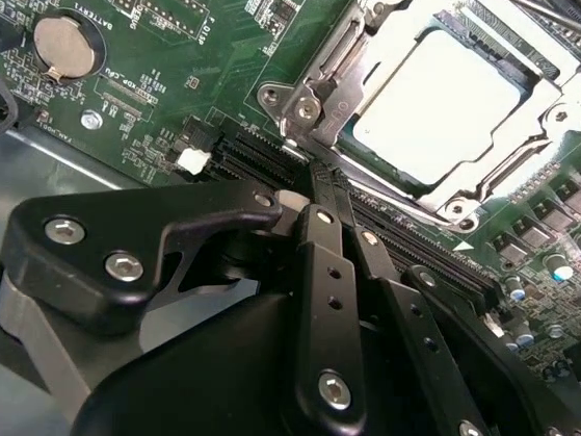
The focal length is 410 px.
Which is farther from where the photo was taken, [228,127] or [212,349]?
[228,127]

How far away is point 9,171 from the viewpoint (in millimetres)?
145

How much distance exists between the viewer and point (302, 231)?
108mm

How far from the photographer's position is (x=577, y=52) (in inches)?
4.93

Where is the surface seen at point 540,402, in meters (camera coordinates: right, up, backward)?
(0.052, -0.038, -0.085)

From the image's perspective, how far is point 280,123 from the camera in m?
0.144

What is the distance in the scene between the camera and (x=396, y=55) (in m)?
0.125

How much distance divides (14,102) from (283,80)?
3.64 inches

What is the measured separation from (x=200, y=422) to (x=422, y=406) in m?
0.038

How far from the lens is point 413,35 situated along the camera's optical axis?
0.121m

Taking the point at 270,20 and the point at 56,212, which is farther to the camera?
the point at 270,20

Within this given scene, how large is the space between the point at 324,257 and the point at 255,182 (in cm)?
3.3

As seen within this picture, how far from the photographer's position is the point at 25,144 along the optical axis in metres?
0.155

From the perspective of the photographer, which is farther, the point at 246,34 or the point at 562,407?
the point at 246,34

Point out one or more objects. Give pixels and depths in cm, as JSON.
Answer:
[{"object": "thin silver metal cpu cover", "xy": [563, 98], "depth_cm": 13.0}, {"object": "pale silver square cpu", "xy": [436, 105], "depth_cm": 13.2}]

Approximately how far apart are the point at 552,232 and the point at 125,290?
0.165m

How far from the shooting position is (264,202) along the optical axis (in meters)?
0.112

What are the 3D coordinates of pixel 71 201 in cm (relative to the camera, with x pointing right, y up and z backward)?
(-4.1, 0.3, -7.7)
